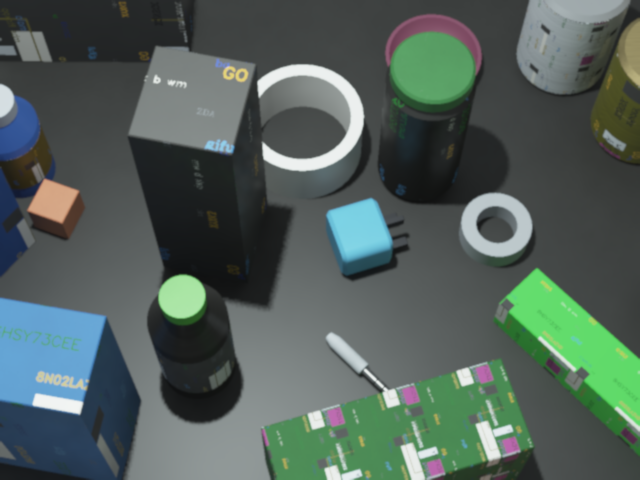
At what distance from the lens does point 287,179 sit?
959 mm

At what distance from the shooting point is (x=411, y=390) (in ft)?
2.712

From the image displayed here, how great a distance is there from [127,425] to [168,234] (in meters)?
0.140

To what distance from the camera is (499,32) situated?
105.3cm

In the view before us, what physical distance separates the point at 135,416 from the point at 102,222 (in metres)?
0.165

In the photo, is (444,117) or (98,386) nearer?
(98,386)

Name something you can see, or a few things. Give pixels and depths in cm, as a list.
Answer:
- jar [425, 115]: 86.4 cm

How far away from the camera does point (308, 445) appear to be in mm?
810

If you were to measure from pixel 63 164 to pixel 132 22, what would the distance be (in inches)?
4.98

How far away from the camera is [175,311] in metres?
0.804

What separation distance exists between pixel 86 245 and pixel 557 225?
37.0 centimetres

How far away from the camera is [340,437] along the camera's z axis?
81.3cm

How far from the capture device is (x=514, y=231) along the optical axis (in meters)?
0.970

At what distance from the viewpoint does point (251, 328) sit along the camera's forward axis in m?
0.939

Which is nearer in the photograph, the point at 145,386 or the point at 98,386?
the point at 98,386

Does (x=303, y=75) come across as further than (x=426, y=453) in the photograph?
Yes

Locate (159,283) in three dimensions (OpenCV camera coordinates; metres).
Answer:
(-0.124, 0.033, 0.955)

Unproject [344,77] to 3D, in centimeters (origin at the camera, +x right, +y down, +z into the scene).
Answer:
(2.0, -13.5, 103.4)
